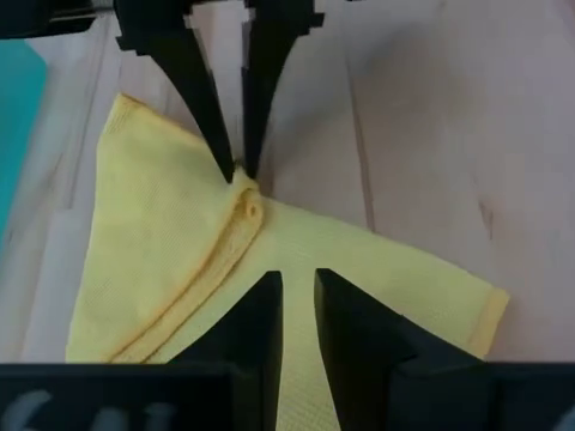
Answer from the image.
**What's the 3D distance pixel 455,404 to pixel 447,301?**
About 11.2 cm.

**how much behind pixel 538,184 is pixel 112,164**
About 9.4 cm.

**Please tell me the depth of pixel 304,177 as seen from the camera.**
About 18.9 cm.

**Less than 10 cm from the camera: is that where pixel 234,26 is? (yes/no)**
No.

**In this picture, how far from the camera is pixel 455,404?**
About 4.2 cm.

